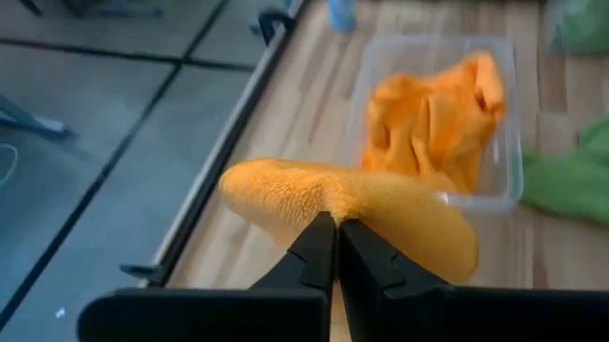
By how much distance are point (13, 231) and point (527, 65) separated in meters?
2.422

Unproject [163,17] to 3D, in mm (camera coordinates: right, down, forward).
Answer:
(-1183, -1284, 2622)

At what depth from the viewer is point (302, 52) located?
700mm

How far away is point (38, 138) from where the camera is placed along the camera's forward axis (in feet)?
6.933

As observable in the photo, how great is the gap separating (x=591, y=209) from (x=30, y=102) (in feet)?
10.329

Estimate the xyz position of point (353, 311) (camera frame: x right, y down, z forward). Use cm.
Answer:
(1.2, 3.6, 7.9)

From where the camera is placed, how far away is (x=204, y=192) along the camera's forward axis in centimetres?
54.5

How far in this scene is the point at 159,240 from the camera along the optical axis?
153.3 cm

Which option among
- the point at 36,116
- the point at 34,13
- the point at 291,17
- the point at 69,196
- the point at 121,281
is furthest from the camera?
the point at 34,13

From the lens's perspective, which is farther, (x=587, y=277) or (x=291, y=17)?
(x=291, y=17)

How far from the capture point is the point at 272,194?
127 millimetres

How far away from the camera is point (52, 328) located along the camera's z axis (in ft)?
4.632

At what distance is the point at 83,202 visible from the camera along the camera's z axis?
5.754 feet

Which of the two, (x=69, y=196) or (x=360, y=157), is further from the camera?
(x=69, y=196)

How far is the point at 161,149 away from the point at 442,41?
5.730 feet

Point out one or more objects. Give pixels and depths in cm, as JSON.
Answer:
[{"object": "orange towel", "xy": [330, 202], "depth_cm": 10.8}]

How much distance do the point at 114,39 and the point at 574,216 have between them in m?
3.128

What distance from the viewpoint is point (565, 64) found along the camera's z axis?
0.546m
